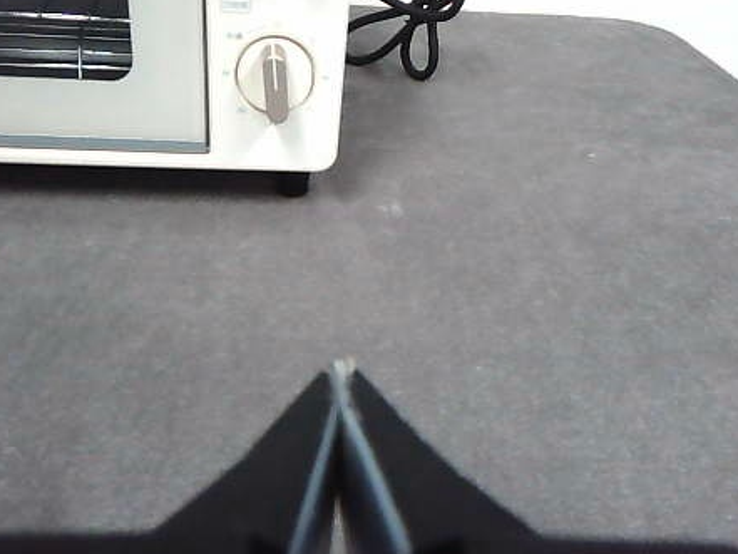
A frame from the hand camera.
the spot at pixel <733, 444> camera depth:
12 in
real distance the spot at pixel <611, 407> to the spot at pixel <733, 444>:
2 in
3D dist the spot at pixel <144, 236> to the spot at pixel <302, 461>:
11 in
